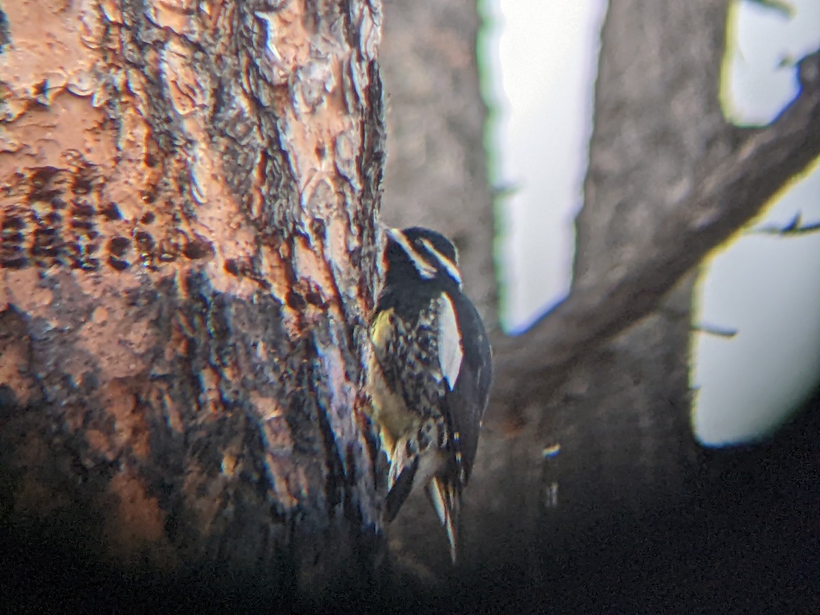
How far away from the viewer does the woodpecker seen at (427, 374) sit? 0.386 m
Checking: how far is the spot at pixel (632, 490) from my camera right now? 0.423 m
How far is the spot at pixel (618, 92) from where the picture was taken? 0.380 m
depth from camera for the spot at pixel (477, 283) 0.394 m
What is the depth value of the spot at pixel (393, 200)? 0.363 m
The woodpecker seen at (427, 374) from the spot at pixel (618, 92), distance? 0.200 m
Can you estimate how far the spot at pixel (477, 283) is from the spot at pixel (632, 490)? 0.171 m
